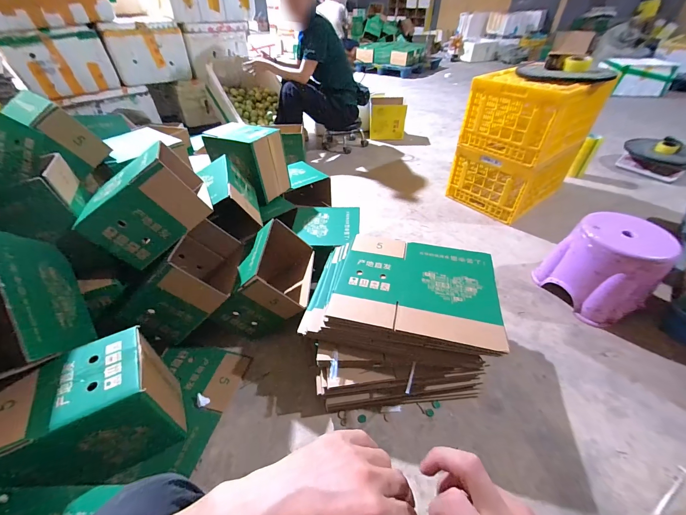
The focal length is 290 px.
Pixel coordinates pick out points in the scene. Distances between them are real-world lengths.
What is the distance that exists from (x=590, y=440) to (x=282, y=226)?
1073 mm

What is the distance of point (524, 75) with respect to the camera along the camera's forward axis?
136.6 centimetres

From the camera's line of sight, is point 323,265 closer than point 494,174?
Yes

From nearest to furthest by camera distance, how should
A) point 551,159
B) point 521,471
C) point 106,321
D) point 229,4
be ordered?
point 521,471, point 106,321, point 551,159, point 229,4

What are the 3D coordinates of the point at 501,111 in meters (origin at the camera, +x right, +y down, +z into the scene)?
(0.711, -0.655, 1.302)

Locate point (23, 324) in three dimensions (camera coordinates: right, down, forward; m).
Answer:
(-0.628, 0.132, 0.571)

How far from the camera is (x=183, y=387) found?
2.927ft

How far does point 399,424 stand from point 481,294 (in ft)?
1.425

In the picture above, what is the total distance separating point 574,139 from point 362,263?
53.01 inches

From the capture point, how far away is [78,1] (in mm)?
1525

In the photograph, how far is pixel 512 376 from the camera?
885 millimetres

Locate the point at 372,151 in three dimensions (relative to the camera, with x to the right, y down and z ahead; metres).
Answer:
(0.226, -0.798, 2.196)

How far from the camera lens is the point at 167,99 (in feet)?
6.979

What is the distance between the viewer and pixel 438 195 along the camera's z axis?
1713mm

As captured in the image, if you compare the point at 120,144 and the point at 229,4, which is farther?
the point at 229,4

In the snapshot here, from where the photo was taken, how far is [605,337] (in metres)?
0.982

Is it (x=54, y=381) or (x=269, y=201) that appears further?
(x=269, y=201)

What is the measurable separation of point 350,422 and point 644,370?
35.96 inches

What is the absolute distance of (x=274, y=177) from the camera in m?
1.302

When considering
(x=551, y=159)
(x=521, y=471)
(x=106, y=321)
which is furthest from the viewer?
(x=551, y=159)

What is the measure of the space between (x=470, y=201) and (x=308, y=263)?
3.479 feet

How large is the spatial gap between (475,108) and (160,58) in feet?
6.535

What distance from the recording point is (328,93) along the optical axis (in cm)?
201.5
